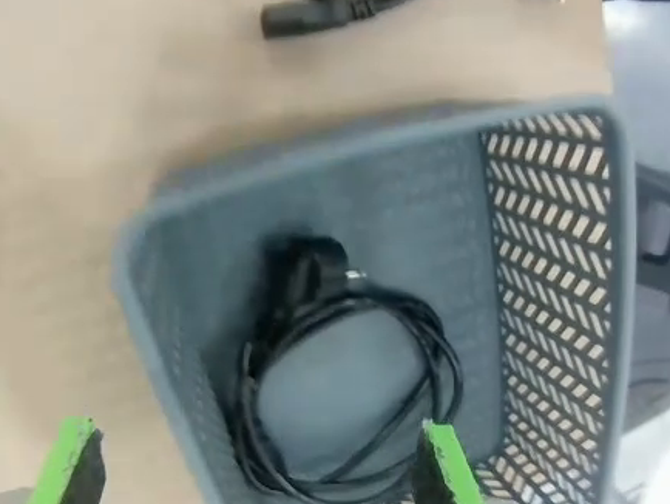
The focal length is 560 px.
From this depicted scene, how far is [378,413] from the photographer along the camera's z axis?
0.383m

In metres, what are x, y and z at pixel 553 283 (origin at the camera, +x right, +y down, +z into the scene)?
(0.128, 0.018, 0.313)

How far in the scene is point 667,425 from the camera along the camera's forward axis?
1.766m

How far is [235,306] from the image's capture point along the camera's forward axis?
327 millimetres

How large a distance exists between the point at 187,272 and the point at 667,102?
1633 millimetres

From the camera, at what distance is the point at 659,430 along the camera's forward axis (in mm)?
1756

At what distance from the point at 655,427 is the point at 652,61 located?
127.5 centimetres

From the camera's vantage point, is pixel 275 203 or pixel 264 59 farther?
pixel 275 203

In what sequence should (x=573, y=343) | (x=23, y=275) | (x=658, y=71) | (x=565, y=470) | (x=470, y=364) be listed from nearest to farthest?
(x=23, y=275)
(x=573, y=343)
(x=565, y=470)
(x=470, y=364)
(x=658, y=71)

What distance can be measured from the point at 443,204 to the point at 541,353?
0.115 metres

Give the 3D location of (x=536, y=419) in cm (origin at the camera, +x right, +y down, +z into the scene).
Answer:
(14.4, 11.7, 37.0)

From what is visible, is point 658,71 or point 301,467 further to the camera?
point 658,71

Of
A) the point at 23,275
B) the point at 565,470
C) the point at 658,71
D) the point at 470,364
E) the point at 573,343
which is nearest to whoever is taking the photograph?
the point at 23,275

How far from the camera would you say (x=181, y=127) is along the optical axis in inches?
11.49

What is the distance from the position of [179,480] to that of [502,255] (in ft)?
0.873

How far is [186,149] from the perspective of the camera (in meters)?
0.296

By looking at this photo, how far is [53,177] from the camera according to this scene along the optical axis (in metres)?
0.278

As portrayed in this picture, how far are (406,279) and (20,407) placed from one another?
26.1 cm

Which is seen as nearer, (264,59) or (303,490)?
(264,59)

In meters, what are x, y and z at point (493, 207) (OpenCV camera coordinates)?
(0.101, -0.029, 0.351)

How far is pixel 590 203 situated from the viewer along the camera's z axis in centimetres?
26.3

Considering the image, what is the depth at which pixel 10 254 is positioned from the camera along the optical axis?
28.2 centimetres

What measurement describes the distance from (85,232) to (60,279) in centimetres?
3.2
